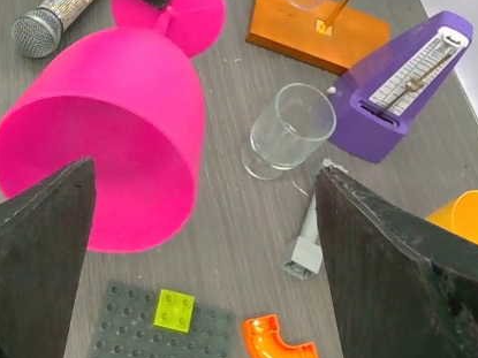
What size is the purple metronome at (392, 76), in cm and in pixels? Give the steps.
Real size ≈ 19.8 cm
Edges: (342, 148), (437, 14)
Size in the image = √((437 − 342)² + (148 − 14)²) = 164 px
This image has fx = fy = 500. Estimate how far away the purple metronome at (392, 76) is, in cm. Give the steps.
Depth = focal length × real size / size in the image = 500 × 19.8 / 164 = 60.4 cm
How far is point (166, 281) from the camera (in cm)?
48.8
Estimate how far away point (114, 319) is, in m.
0.45
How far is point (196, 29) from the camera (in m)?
0.33
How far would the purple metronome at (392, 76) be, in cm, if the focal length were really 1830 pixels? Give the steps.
Depth = focal length × real size / size in the image = 1830 × 19.8 / 164 = 220.9 cm
